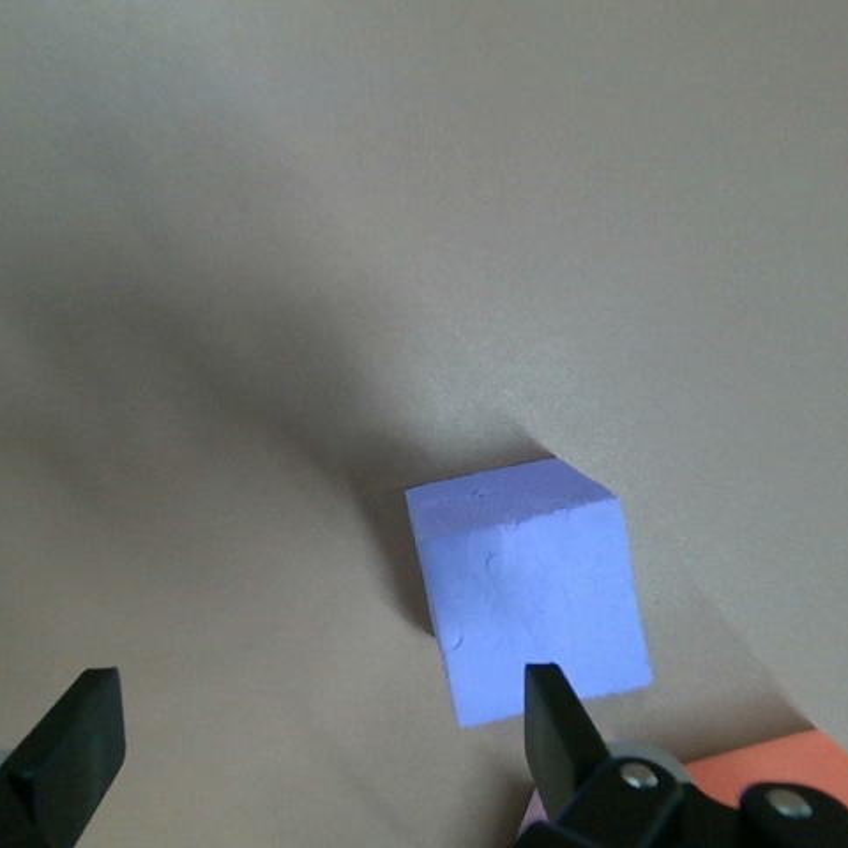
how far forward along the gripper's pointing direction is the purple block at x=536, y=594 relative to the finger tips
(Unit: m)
0.034 m in the pointing direction.
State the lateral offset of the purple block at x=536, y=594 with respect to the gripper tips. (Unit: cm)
Close to 5.9 cm right.
